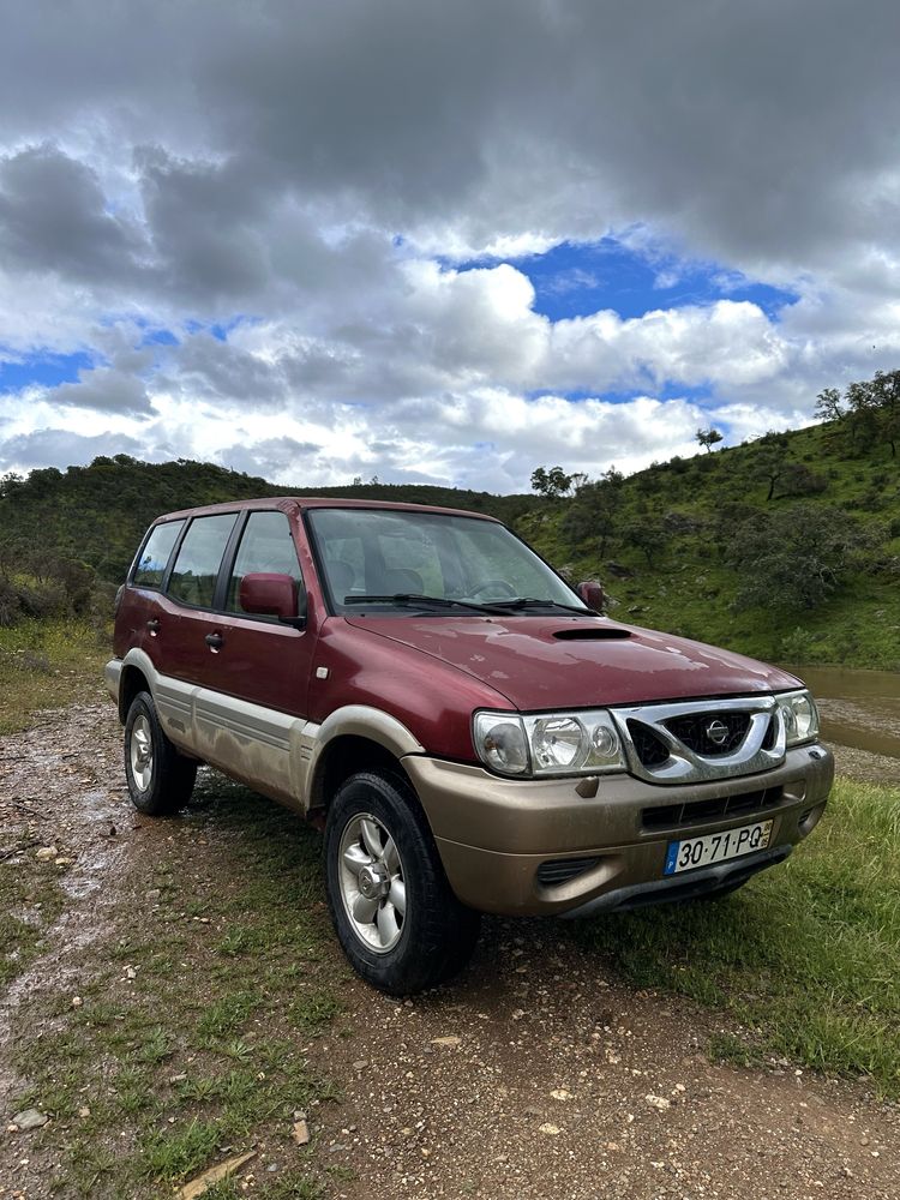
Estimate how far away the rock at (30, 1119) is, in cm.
219.9
